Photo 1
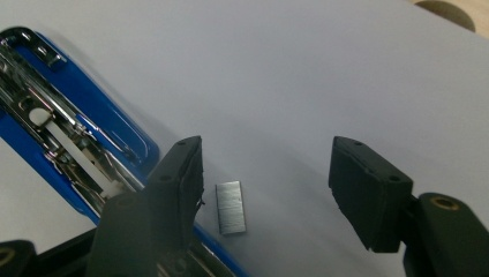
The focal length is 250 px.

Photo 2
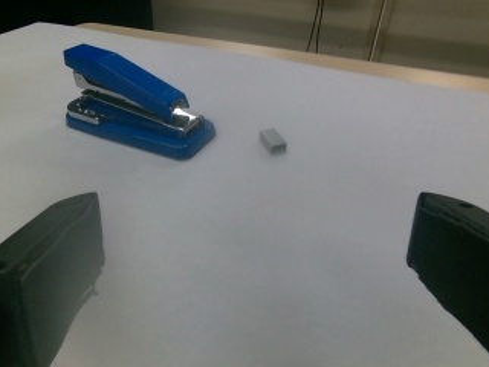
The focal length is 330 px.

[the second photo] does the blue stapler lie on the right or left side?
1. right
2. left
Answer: 2.
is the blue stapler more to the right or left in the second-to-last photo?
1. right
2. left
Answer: 2.
